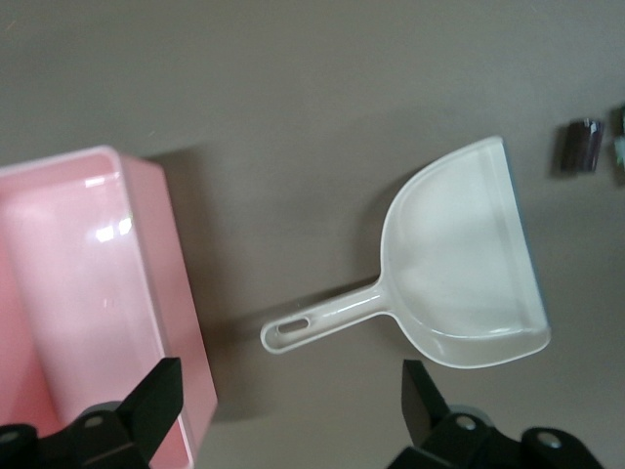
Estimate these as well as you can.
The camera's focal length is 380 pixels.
1. Keeping the dustpan at pixel 469,264 where it is, which way must the dark block at pixel 583,146 be moved to reach it, right or left?
Left.
2. Is the dustpan at pixel 469,264 sitting left or right of the bin at pixel 93,293 in the photo?
Right.
3. To land on the dark block at pixel 583,146, should the bin at pixel 93,293 move up or down on screen?
Up.
4. Ignoring left and right, is the dark block at pixel 583,146 up or down from the dustpan at pixel 469,264 in the picture?
Up.
